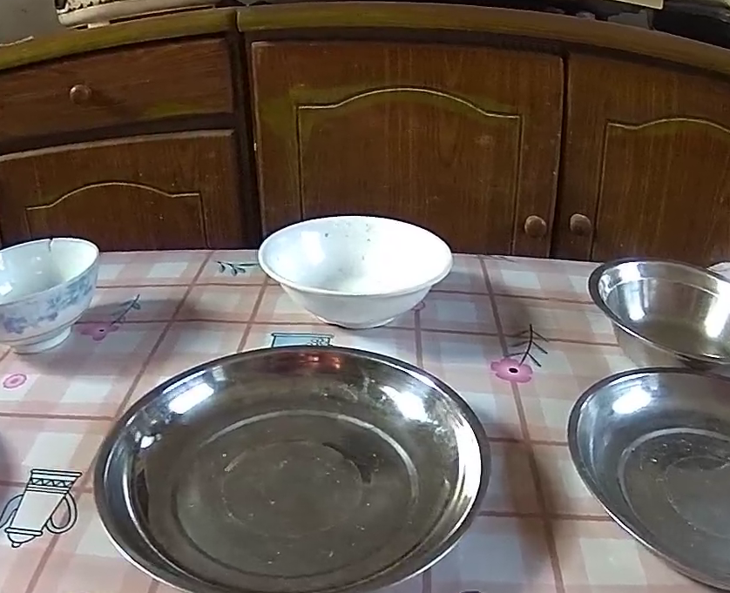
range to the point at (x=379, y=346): 19.5 inches
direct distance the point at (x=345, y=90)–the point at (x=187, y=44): 7.9 inches
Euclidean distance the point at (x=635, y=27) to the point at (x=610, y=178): 7.8 inches
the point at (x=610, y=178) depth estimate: 30.6 inches
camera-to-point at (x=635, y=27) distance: 27.6 inches
